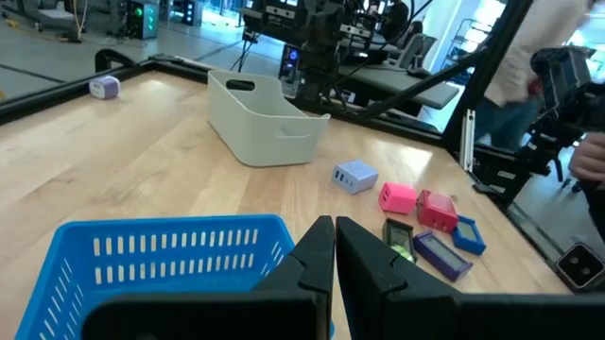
From the image, the width of the pink block at pixel (398, 195) is estimated at 0.050 m.
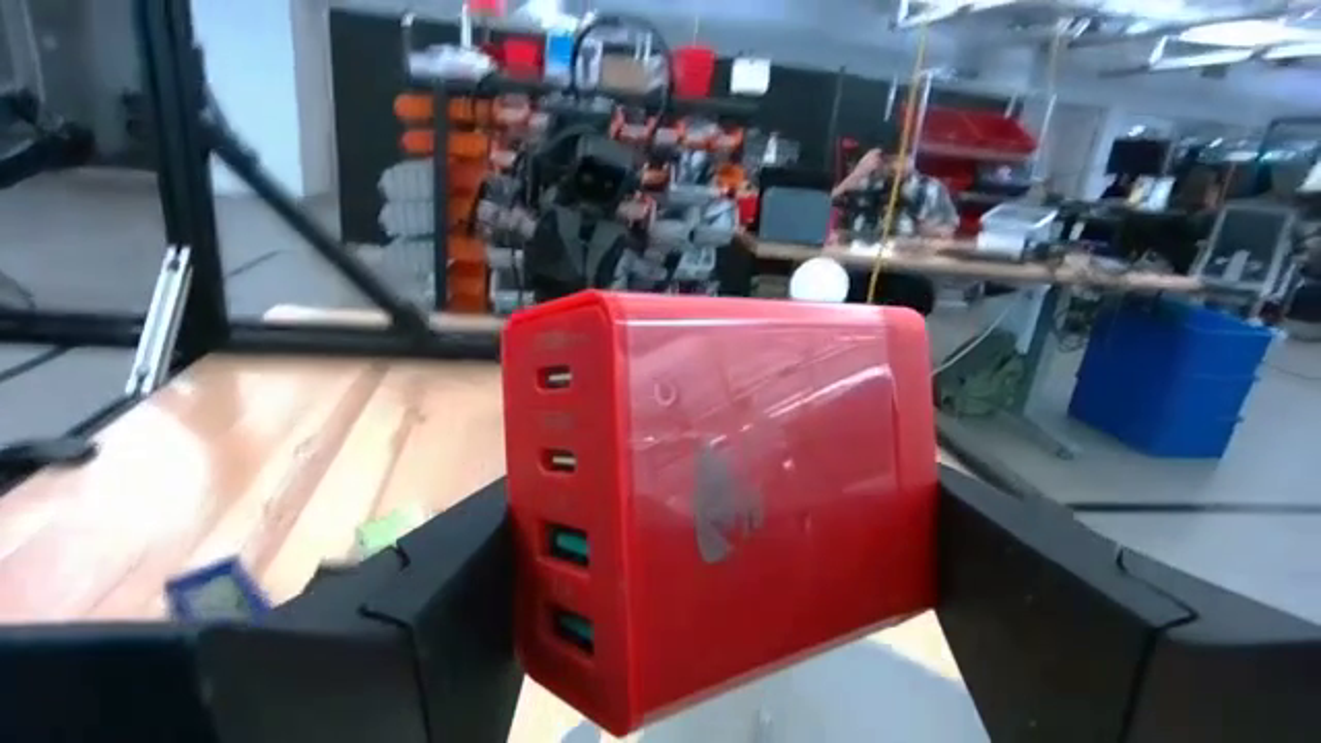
From the image, the width of the red charger block is estimated at 0.058 m.
